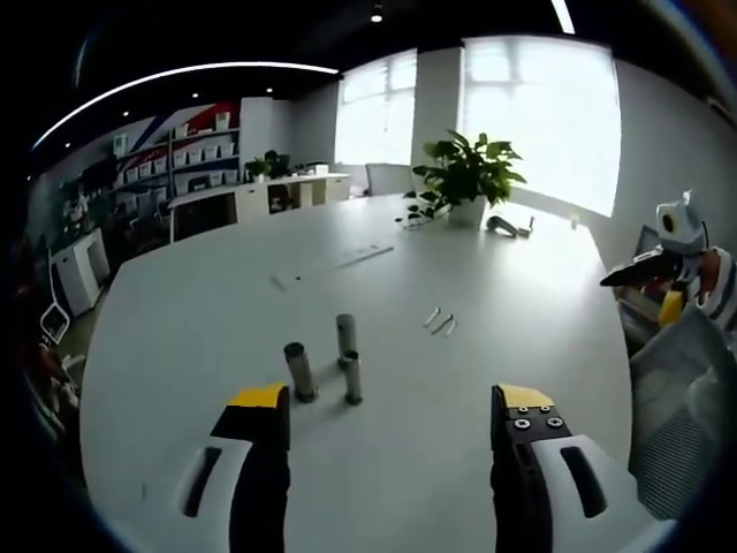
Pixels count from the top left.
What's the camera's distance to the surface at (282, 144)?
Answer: 4.277 meters
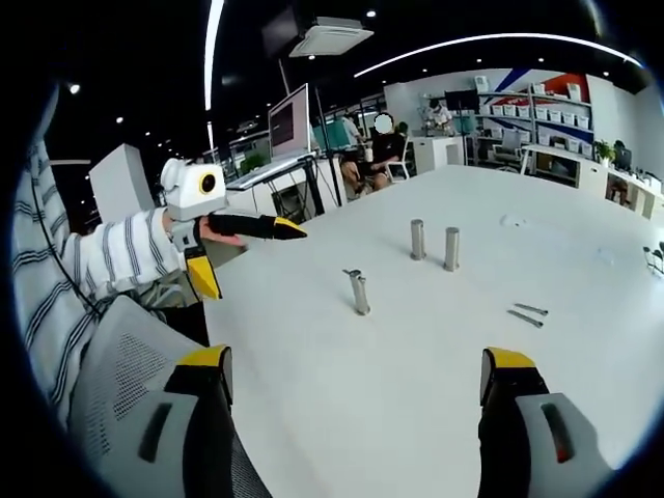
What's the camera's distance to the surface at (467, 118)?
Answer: 3.043 meters
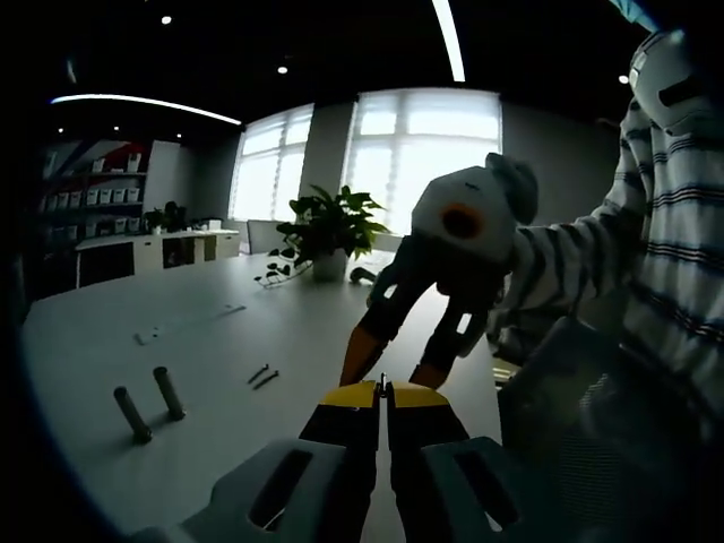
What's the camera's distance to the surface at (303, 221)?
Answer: 0.850 meters
